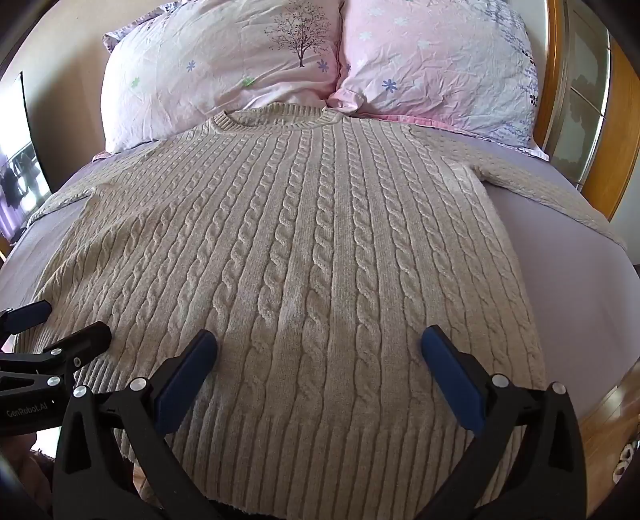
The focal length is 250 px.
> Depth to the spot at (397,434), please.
84 millimeters.
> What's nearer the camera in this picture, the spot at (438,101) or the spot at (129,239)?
The spot at (129,239).
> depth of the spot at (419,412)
89 millimeters.
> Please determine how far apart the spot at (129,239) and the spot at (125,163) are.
285 millimeters.
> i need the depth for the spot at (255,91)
337 millimeters.
